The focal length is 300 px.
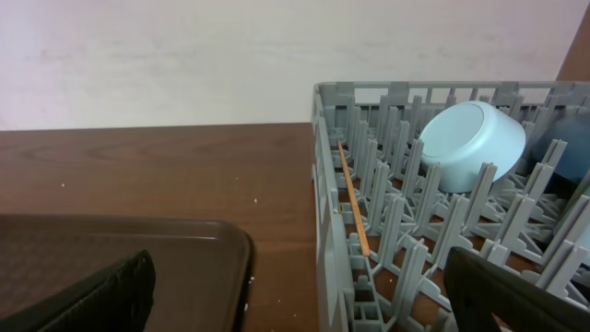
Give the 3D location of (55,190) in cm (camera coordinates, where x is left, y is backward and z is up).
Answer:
(33.5, -41.9, -3.6)

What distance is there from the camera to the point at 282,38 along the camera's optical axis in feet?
1.761

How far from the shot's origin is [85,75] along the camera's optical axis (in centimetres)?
55.8

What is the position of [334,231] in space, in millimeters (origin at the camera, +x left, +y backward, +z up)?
(-29, -207, -46)

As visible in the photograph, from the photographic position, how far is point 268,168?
0.468m

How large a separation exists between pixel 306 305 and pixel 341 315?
4.63 inches

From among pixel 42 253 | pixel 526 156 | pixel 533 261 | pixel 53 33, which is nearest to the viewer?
pixel 533 261

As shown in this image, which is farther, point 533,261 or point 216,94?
point 216,94

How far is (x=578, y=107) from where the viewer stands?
0.499 m

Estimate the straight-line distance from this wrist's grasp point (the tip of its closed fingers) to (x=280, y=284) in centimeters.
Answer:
20.7

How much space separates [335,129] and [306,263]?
29.3cm

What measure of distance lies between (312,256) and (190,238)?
0.139 m

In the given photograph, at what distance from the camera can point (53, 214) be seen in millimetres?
375

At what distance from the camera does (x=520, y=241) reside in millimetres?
295

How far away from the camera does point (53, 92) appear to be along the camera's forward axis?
0.572 metres

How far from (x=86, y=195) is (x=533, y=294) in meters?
0.484

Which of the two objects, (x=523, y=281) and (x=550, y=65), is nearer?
(x=523, y=281)

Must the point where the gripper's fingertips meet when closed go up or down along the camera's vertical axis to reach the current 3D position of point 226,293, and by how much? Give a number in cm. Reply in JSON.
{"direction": "down", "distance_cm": 8.4}

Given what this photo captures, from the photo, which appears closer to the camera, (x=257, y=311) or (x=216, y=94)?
(x=257, y=311)

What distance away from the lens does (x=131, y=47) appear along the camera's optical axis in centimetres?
53.7

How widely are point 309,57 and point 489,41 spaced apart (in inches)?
13.26

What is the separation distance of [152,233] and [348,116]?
0.339m

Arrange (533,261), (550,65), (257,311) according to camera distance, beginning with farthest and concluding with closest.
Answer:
(550,65), (533,261), (257,311)

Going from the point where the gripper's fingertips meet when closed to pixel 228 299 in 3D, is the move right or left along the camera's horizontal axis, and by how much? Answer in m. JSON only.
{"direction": "left", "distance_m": 0.057}

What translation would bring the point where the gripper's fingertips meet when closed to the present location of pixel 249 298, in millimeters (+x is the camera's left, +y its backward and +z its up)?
(39, -178, -87)

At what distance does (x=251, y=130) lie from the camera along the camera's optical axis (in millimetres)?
592

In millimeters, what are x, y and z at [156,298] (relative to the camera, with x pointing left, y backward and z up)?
(124, -271, -122)
